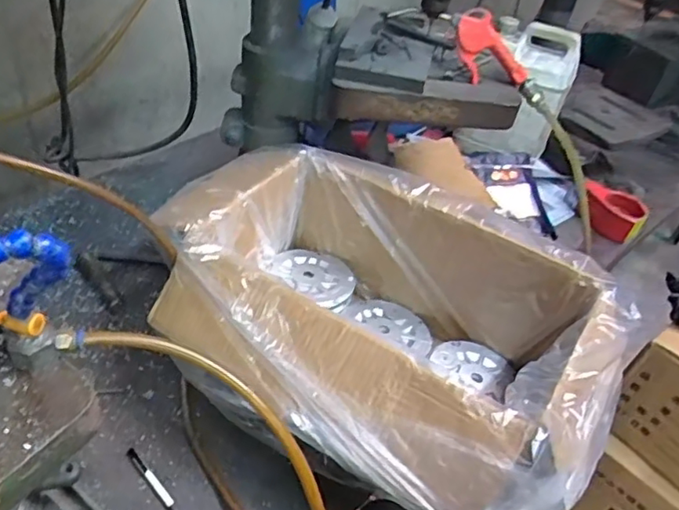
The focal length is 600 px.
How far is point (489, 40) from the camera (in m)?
0.81
